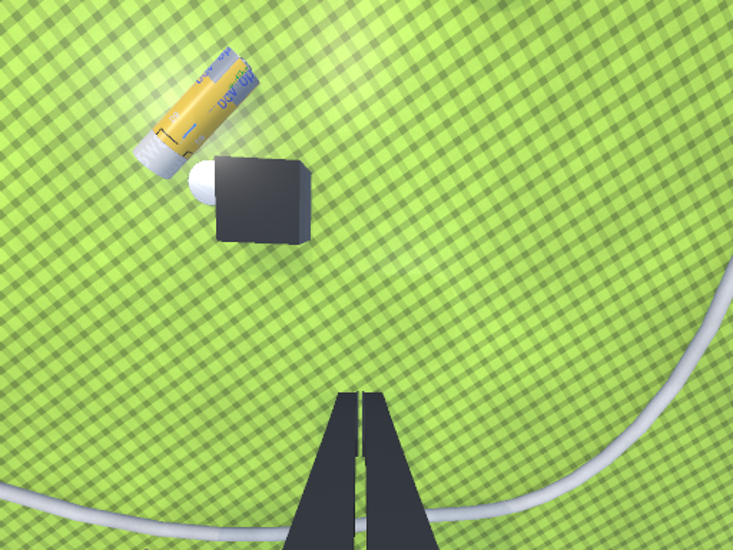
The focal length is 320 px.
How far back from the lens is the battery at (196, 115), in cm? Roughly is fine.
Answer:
14 centimeters.
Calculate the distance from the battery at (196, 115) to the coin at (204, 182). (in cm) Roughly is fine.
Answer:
3 centimeters.
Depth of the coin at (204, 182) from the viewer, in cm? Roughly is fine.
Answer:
16 centimeters.
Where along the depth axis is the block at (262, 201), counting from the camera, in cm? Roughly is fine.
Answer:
13 centimeters.
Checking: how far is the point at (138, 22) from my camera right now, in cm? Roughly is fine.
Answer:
15 centimeters.
